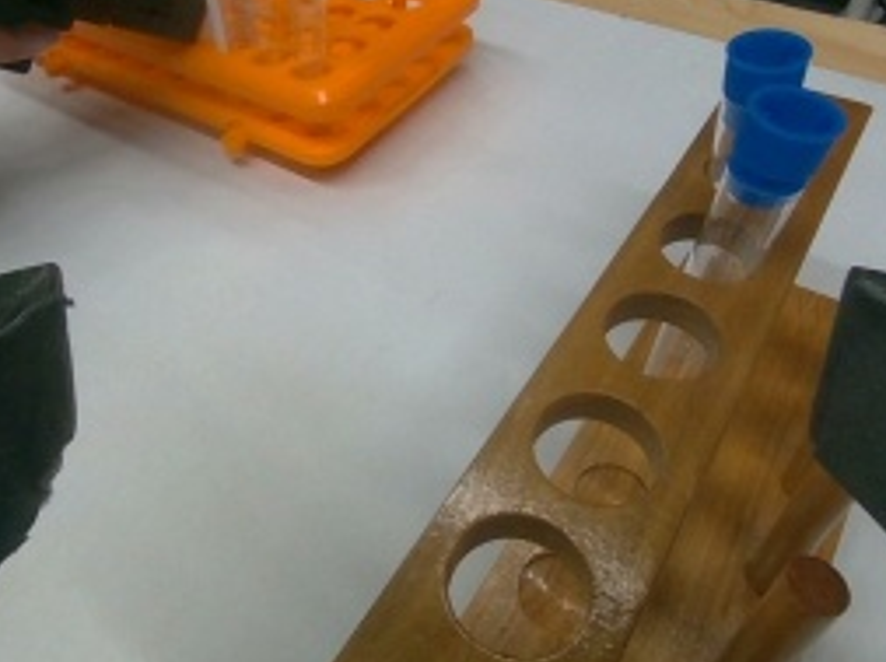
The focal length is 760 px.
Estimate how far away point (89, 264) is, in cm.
30.8
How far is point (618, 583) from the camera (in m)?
0.118
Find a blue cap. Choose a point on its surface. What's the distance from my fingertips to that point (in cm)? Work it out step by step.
Where the fingertips would meet: pixel (423, 295), depth ~ 11.2 cm
Blue cap: pixel (793, 120), depth ~ 14.0 cm
Ahead = object depth - fingertip depth = 14.0 - 11.2 = 2.8 cm
Right of the fingertips ~ 7.1 cm
Down from the fingertips ~ -3.1 cm
Total distance = sqrt(ahead**2 + right**2 + down**2) = sqrt(2.8**2 + 7.1**2 + (-3.1)**2) = 8.2 cm
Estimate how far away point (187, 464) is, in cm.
23.8
